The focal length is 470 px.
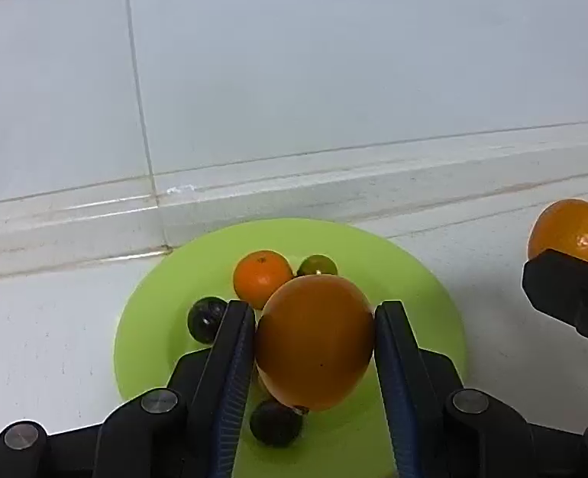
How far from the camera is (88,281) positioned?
0.345 m

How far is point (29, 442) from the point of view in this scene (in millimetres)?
66

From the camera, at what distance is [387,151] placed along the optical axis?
38.7 centimetres

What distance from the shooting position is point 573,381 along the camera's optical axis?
0.885 ft

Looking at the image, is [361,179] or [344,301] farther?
[361,179]

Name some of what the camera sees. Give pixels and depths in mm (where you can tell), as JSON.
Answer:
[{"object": "green plate", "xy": [427, 287], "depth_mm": 317}, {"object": "green fruit", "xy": [318, 266]}, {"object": "small tangerine", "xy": [262, 276], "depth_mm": 306}]

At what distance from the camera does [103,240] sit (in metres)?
0.352

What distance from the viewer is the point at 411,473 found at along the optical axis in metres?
0.074

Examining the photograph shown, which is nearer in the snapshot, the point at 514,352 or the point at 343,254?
the point at 514,352

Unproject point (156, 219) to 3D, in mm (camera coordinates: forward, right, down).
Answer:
(354, -107, -14)

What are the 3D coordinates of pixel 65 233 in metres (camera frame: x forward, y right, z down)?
(0.338, -0.180, -0.001)

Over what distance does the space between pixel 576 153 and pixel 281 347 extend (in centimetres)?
46.4

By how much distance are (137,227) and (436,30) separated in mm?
279

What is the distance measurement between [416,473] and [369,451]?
0.592 feet

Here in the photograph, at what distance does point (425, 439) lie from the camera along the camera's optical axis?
0.074 meters

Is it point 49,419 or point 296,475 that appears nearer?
point 296,475

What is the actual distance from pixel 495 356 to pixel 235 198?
0.225 m

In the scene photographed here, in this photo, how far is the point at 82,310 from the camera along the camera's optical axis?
32.3 cm
